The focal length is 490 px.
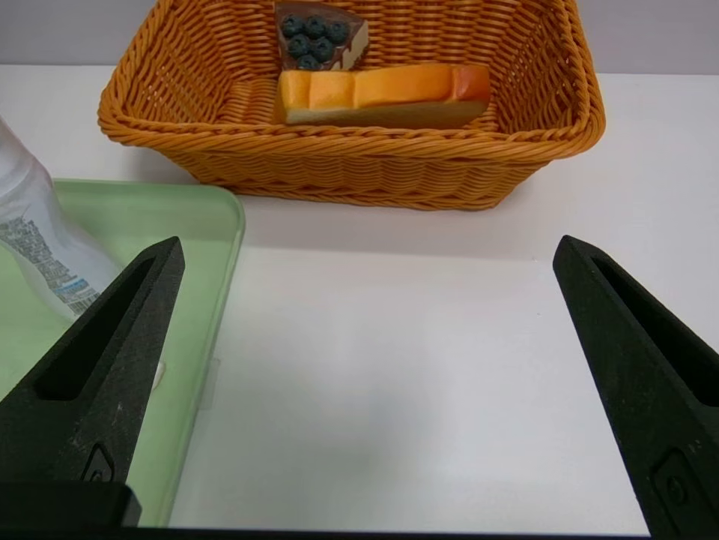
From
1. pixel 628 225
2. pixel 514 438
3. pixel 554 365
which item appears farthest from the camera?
pixel 628 225

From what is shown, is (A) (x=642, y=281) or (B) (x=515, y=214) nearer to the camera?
(A) (x=642, y=281)

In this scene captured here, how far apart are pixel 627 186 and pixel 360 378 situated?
0.246 meters

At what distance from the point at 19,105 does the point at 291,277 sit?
33.1 cm

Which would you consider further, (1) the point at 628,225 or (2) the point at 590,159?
(2) the point at 590,159

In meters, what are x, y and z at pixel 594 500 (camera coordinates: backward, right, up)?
(-0.244, 0.115, -0.113)

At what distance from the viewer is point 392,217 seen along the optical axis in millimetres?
350

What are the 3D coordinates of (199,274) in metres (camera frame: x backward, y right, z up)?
(-0.320, -0.107, -0.003)

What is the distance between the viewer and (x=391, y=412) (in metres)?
0.269

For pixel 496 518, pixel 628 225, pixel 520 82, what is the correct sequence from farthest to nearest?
1. pixel 520 82
2. pixel 628 225
3. pixel 496 518

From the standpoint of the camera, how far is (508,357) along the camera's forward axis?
0.288m

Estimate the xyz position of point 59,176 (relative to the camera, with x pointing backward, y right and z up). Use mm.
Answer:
(-373, -241, 75)

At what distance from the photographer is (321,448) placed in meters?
0.257

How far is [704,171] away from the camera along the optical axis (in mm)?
375

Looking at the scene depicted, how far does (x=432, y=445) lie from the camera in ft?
0.849

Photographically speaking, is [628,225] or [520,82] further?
[520,82]

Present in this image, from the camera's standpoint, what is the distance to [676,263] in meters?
0.327

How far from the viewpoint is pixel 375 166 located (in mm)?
302

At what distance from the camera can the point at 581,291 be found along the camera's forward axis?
10.7 cm

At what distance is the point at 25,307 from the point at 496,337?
30.2 cm

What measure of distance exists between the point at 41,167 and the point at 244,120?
19.3 centimetres

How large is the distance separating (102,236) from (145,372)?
290 millimetres

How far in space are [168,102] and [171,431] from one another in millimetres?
229
